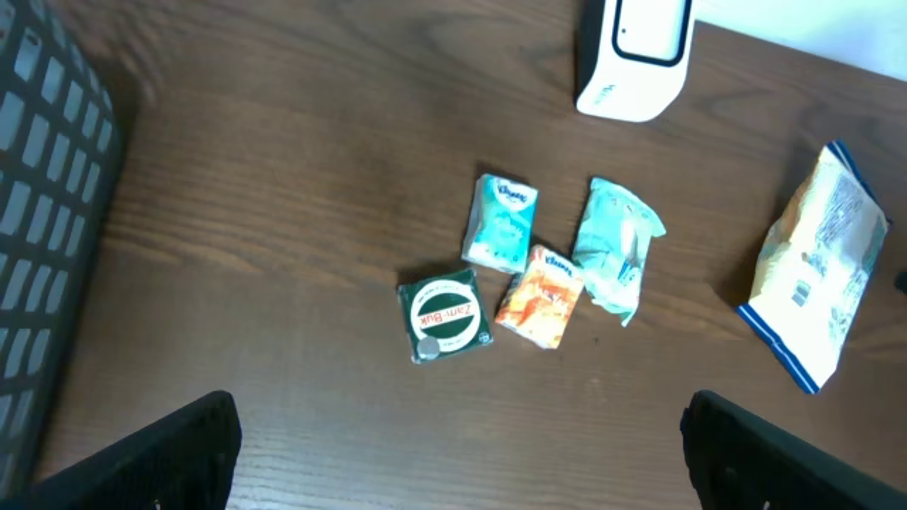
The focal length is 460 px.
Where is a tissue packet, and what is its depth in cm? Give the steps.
Position in the image: (826, 235)
Endpoints: (763, 243), (866, 283)
Size in the image = √((866 − 763)² + (283 − 243)²) = 110 px
Physical size ≈ 11.3 cm
Distance = focal length × physical size ÷ size in the image = 460 × 11.3 ÷ 110 = 47.3 cm
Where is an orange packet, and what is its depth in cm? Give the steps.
Position in the image: (543, 295)
Endpoints: (524, 336), (563, 256)
Size in the image = √((563 − 524)² + (336 − 256)²) = 89 px
Physical size ≈ 7.5 cm
Distance = focal length × physical size ÷ size in the image = 460 × 7.5 ÷ 89 = 38.8 cm
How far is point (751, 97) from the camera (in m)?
0.510
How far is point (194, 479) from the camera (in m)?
0.085
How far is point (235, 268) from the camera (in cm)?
35.8
